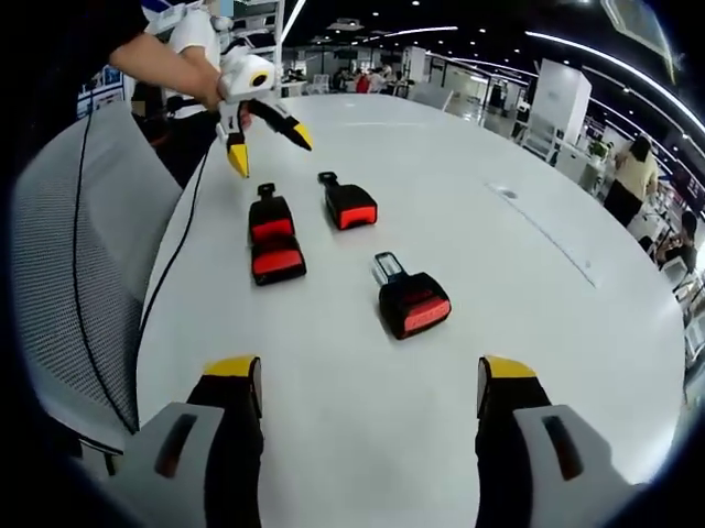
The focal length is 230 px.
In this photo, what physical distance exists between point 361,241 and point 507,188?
426 millimetres

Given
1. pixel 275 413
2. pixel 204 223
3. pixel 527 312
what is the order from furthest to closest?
1. pixel 204 223
2. pixel 527 312
3. pixel 275 413

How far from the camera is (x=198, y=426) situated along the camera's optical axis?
0.130ft

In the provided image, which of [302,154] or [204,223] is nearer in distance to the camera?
[204,223]

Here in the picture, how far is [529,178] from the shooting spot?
556mm

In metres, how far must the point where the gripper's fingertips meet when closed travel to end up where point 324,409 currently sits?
0.055

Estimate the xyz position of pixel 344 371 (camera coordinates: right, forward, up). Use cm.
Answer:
(-1.2, 16.6, -8.3)

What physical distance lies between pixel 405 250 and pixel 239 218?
0.759 ft

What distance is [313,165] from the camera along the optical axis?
1.419 ft

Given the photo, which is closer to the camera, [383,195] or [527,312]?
[527,312]

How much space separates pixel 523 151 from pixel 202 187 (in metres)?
1.194

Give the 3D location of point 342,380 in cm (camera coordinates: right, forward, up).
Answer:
(-1.4, 16.1, -8.8)

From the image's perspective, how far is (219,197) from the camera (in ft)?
1.111

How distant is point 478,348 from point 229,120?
414mm

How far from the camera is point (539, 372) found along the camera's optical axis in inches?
6.38

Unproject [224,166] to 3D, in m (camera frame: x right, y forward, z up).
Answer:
(-0.311, 0.437, 0.221)

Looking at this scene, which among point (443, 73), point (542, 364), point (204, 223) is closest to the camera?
point (542, 364)

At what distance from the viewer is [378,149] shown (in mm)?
515

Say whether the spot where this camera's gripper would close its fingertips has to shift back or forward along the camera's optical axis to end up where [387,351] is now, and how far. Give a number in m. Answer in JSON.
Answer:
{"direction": "forward", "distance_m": 0.056}

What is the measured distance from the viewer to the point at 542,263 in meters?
0.281

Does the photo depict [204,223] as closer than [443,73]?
Yes

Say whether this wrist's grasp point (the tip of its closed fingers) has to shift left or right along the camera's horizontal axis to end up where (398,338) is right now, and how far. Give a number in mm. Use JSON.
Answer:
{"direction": "right", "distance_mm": 27}

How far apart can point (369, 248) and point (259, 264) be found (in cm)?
12.5

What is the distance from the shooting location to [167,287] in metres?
0.199

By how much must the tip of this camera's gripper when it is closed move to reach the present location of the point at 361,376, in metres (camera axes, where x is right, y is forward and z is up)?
(-0.003, 0.038, -0.025)

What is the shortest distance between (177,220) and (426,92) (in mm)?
1686

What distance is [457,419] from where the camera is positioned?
0.454 feet
